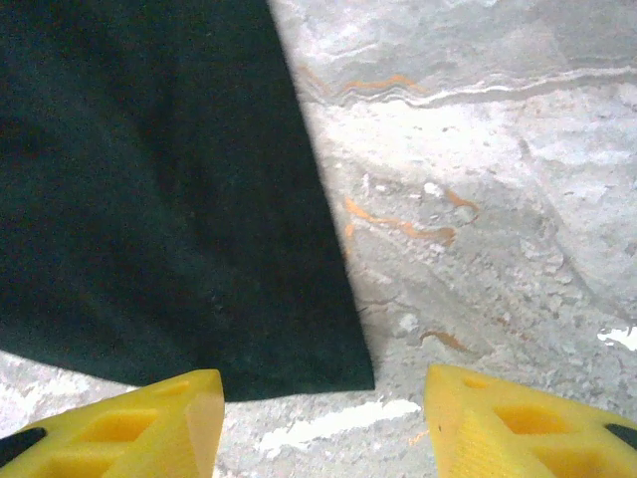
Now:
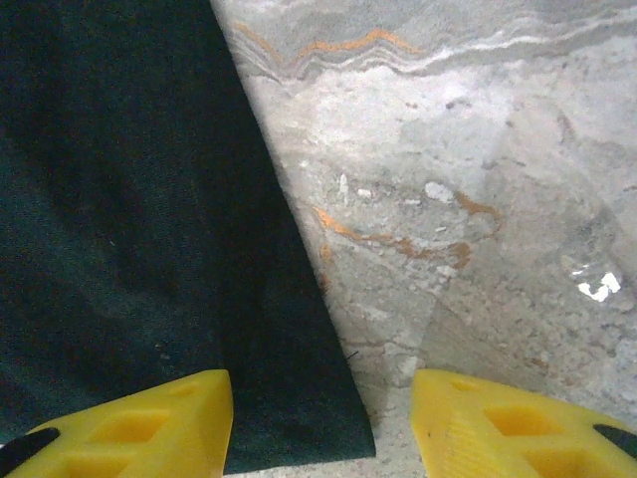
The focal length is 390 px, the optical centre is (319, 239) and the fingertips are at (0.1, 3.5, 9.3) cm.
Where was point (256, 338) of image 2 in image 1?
[290, 292]
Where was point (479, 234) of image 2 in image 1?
[461, 221]
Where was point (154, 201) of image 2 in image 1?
[227, 185]
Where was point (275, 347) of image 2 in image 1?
[304, 300]
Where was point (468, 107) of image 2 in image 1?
[457, 131]
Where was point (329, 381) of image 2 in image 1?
[343, 330]
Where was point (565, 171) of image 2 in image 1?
[524, 179]
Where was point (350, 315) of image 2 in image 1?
[364, 279]
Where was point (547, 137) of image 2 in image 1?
[511, 155]
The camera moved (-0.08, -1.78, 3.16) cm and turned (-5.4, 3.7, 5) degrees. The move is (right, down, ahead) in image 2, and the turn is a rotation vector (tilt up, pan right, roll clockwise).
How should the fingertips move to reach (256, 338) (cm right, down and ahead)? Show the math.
In image 1: (290, 292)
Lens distortion: small
Corrected for the turn = (290, 292) rotated by (5.4, -3.7, -5) degrees = (268, 259)
Parallax in y = 259 - 338 = -79 px
Pixels from centre = 259 - 239 = 20 px
Depth = (focal length * move down - pixels from centre * move ahead) / parallax = (390 * (-1.78) - 20 * 3.16) / (-79) = (-694.2 - 63.2) / (-79) = -757.4 / (-79) = 9.6 cm
Right of the camera = (x - centre x) * depth / focal length = (256 - 319) * 9.6 / 390 = -1.6 cm
Down from the camera = (y - centre y) * depth / focal length = (338 - 239) * 9.6 / 390 = 2.4 cm
Offset = (right, down, depth) - fingertips = (-1.6, 2.4, 9.6) - (0.1, 3.5, 9.3) = (-1.7, -1.1, 0.3) cm
Would the fingertips close on that exact spot? maybe
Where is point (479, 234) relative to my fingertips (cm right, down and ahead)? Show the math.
In image 1: (461, 221)
Lens distortion: small
Corrected for the turn = (461, 221) rotated by (5.4, -3.7, -5) degrees = (431, 174)
Parallax in y = 174 - 234 = -60 px
Pixels from centre = 174 - 239 = -65 px
Depth = (focal length * move down - pixels from centre * move ahead) / parallax = (390 * (-1.78) - (-65) * 3.16) / (-60) = (-694.2 - (-205.4)) / (-60) = -488.8 / (-60) = 8.1 cm
Right of the camera = (x - centre x) * depth / focal length = (479 - 319) * 8.1 / 390 = 3.3 cm
Down from the camera = (y - centre y) * depth / focal length = (234 - 239) * 8.1 / 390 = -0.1 cm
Offset = (right, down, depth) - fingertips = (3.3, -0.1, 8.1) - (0.1, 3.5, 9.3) = (3.2, -3.6, -1.2) cm
Would the fingertips close on that exact spot? no
